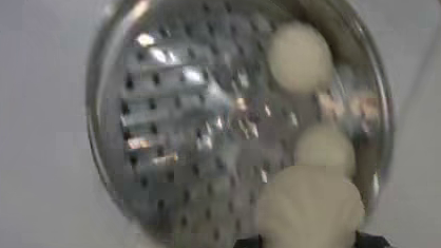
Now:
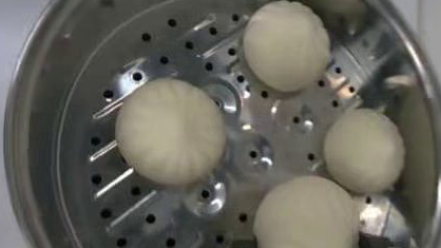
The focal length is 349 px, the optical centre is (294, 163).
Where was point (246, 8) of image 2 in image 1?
[279, 19]
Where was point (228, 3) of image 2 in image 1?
[271, 12]
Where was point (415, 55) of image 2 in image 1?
[386, 102]
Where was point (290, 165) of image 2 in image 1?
[268, 142]
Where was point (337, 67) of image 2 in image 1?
[328, 87]
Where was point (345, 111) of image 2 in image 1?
[323, 123]
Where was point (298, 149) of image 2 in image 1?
[278, 134]
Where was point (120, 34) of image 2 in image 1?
out of view
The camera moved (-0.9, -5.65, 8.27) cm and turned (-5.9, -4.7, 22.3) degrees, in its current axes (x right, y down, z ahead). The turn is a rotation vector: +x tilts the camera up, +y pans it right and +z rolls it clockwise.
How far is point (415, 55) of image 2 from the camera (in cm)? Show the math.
In image 1: (386, 102)
Lens distortion: small
Corrected for the turn = (386, 102) rotated by (5.9, 4.7, -22.3) degrees = (381, 25)
Disparity in x = 381 - 415 = -34 px
Pixels from centre = 381 - 294 = 87 px
Depth = (focal length * move right - pixels from centre * move ahead) / disparity = (349 * (-0.9) - 87 * 8.27) / (-34) = (-314.1 - 719.49) / (-34) = -1033.59 / (-34) = 30.4 cm
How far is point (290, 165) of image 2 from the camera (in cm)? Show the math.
In image 1: (268, 142)
Lens distortion: small
Corrected for the turn = (268, 142) rotated by (5.9, 4.7, -22.3) degrees = (283, 113)
Disparity in y = 113 - 165 = -52 px
Pixels from centre = 113 - 163 = -50 px
Depth = (focal length * move down - pixels from centre * move ahead) / disparity = (349 * (-5.65) - (-50) * 8.27) / (-52) = (-1971.85 - (-413.5)) / (-52) = -1558.35 / (-52) = 30.0 cm
